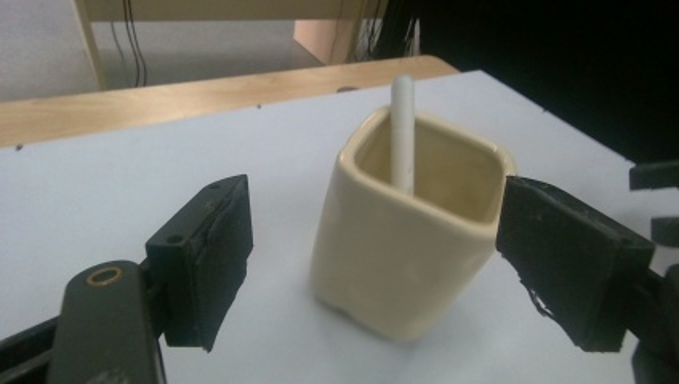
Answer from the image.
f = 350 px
Using depth, how far is point (x=458, y=31) from the cup at pixel (x=409, y=240), in millimetres? Number only.
1342
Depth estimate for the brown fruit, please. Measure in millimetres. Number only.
Can't see any brown fruit.
Distance from point (x=473, y=293) to point (x=516, y=290), in millimetres? Number only.
38
